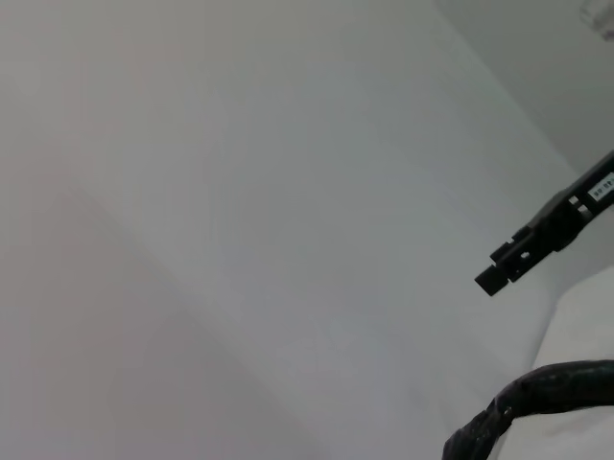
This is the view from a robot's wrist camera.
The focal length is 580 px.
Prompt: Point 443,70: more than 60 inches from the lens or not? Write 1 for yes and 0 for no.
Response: 0

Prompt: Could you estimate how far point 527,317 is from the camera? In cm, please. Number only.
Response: 61.0

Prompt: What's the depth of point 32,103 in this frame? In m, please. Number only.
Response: 0.386

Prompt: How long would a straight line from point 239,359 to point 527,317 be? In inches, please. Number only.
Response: 13.6

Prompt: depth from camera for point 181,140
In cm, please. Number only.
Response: 44.0

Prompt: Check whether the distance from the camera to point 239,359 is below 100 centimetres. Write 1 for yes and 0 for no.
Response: 1

